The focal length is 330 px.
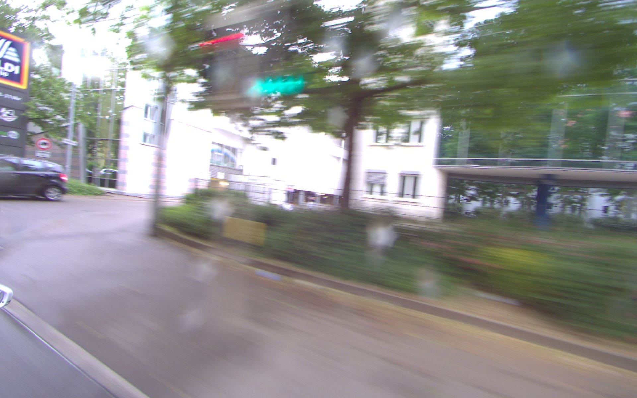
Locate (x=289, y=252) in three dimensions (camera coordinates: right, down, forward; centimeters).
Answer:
(-57, 80, 605)

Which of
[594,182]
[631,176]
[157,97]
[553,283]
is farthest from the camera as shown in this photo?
[594,182]

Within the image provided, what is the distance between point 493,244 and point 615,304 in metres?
1.57

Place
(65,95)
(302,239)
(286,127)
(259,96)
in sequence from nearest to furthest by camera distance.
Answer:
1. (259,96)
2. (302,239)
3. (286,127)
4. (65,95)

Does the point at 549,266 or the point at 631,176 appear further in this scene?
the point at 631,176

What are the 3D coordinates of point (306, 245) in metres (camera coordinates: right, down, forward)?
(-0.25, 0.67, 5.96)

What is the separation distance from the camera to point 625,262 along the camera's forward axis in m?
4.05

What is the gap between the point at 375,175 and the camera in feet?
69.3

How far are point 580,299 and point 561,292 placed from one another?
0.19 meters

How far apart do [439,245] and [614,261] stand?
214 centimetres

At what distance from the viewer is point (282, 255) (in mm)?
6115

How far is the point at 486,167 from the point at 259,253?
13.7 meters

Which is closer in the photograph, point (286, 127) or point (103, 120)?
point (286, 127)

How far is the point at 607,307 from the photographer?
151 inches

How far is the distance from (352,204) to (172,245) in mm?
3964

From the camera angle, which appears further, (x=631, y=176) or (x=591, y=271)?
(x=631, y=176)

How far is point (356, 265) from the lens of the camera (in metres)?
5.39

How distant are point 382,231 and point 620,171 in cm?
1358

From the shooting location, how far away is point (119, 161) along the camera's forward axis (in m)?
20.9

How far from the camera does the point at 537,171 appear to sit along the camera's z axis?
15669 mm

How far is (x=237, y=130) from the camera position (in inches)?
113

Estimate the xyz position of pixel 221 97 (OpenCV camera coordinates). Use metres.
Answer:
(-0.82, -0.88, 2.70)

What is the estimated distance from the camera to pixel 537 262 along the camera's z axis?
14.9 ft
